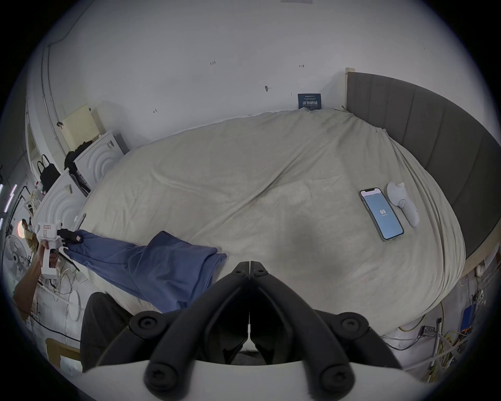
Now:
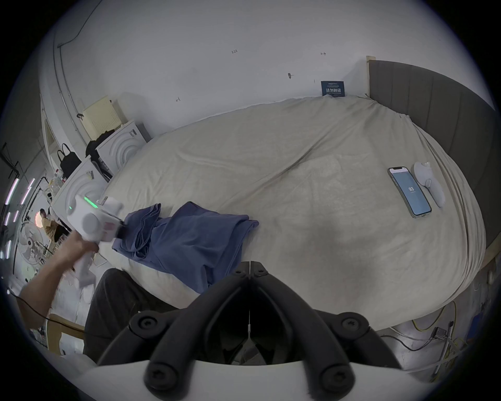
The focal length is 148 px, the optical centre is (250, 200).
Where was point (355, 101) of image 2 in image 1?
[331, 114]
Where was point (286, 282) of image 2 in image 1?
hidden
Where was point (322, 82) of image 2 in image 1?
[299, 95]
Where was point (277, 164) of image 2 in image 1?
[246, 191]
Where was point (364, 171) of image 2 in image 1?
[333, 196]
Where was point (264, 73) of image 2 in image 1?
[241, 86]
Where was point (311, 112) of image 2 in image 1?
[285, 128]
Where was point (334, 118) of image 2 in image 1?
[308, 136]
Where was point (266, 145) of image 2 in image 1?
[237, 168]
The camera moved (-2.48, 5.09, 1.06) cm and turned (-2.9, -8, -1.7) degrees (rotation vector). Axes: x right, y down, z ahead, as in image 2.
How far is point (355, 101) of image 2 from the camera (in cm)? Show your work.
In image 1: (331, 114)
Lens distortion: too large to triangulate
Depth by eye ≈ 60.3 cm
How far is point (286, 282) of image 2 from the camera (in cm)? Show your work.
In image 1: hidden, so can't triangulate
Depth by eye ≈ 20.2 cm
